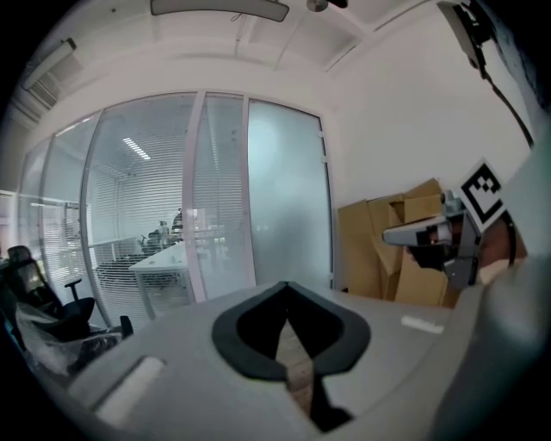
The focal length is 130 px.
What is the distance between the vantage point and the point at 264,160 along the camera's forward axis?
3.424 ft

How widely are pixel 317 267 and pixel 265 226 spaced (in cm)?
68.6

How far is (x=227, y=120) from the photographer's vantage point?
2.945ft

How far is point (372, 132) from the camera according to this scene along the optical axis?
962 millimetres

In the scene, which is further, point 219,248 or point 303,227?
point 303,227

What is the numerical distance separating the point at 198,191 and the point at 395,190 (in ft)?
5.058

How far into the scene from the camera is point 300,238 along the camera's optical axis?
45.87 inches

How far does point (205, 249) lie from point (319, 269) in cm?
107.8

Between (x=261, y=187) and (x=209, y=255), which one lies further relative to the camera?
(x=261, y=187)

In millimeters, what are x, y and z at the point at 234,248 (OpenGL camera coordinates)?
(-340, -230, -930)

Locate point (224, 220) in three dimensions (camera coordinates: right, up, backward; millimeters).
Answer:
(-408, -15, -906)

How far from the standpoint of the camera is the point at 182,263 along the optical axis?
0.768 metres

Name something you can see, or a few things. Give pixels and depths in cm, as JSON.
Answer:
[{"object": "frosted door", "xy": [289, 197], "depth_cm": 112.9}]

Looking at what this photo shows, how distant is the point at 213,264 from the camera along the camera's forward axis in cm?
86.3

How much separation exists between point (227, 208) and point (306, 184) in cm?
73.7

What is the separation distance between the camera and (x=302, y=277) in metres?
1.169

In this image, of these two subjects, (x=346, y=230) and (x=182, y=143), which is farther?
(x=346, y=230)

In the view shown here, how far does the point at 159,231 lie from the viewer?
0.709 m
